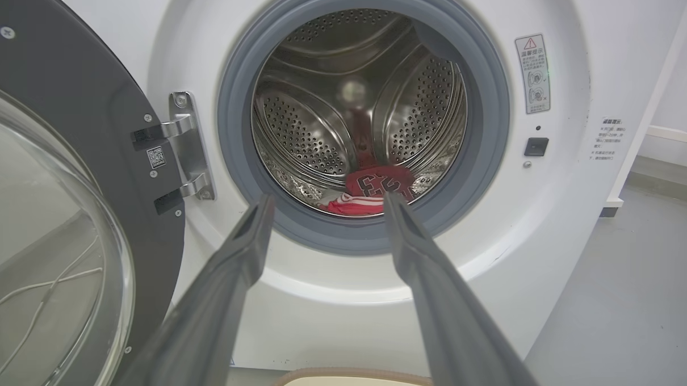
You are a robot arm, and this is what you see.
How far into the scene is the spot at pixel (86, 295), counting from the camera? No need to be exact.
25 cm
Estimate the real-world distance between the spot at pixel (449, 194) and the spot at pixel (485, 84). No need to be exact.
15 cm
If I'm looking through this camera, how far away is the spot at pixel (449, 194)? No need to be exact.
38 cm
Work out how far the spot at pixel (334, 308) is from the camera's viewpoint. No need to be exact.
45 cm
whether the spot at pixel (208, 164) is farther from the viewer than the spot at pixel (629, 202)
no
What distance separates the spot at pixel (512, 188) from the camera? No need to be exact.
36 cm
